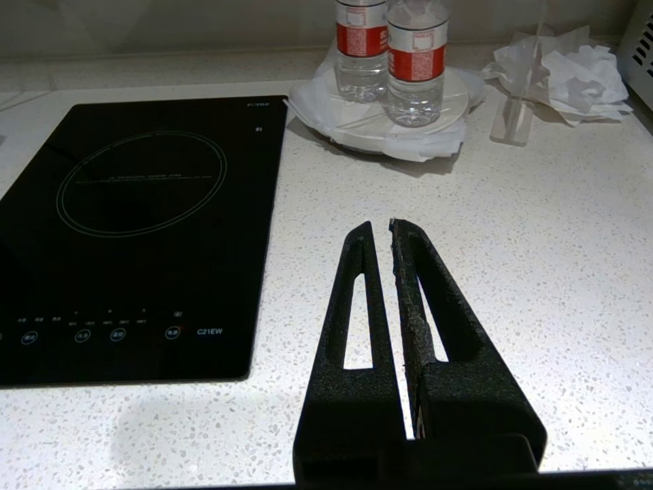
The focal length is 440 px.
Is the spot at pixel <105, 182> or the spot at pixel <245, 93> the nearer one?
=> That would be the spot at pixel <105, 182>.
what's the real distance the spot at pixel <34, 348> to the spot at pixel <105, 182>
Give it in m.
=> Around 0.218 m.
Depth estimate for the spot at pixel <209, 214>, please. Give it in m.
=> Looks like 0.480 m.
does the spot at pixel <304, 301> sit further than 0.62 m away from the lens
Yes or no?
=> no
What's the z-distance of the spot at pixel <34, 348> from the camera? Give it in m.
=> Looks like 0.383 m.
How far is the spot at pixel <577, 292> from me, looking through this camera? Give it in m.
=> That's 0.381 m.
